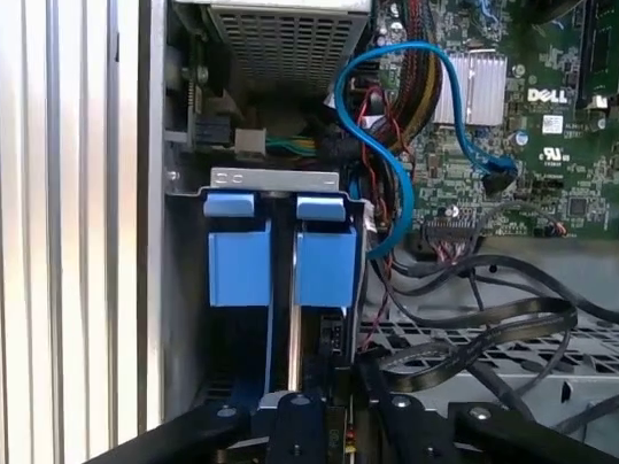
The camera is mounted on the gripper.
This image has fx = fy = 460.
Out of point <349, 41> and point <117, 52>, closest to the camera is point <349, 41>.
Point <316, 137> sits 235 millimetres from the camera.
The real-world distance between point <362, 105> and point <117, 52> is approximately 169 millimetres.
